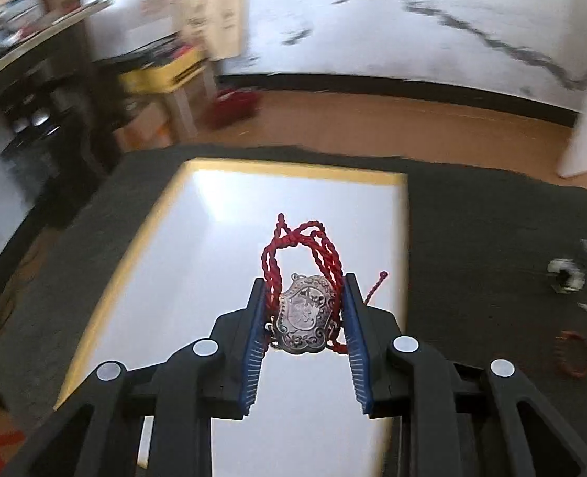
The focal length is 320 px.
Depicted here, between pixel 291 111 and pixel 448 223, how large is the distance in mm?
1231

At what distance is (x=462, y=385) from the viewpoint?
0.223 feet

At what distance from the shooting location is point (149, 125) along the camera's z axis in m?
1.088

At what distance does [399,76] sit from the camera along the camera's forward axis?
54.48 inches

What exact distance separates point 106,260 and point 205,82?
1.200 meters

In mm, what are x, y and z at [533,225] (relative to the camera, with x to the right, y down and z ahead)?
(356, -10, 381)

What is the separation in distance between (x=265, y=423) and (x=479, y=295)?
0.277 m

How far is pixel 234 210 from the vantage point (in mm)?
412

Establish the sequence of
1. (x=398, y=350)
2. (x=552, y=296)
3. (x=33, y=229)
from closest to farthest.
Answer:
(x=398, y=350)
(x=552, y=296)
(x=33, y=229)

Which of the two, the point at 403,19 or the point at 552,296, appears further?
the point at 403,19

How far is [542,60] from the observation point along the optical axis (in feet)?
3.438

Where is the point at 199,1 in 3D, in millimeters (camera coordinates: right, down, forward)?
(-449, -1079, 1138)

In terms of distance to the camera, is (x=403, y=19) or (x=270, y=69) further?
(x=270, y=69)

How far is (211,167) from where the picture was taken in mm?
360

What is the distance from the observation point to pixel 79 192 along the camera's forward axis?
0.934 m

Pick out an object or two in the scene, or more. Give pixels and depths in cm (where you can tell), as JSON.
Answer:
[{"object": "open yellow box", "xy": [397, 179], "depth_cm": 31.0}, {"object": "red bead bracelet", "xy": [575, 353]}, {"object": "red cord", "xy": [300, 248]}, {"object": "silver pendant", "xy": [303, 317], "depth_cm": 11.5}]

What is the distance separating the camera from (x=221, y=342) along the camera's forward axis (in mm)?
90

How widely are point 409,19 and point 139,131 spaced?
1.267 m
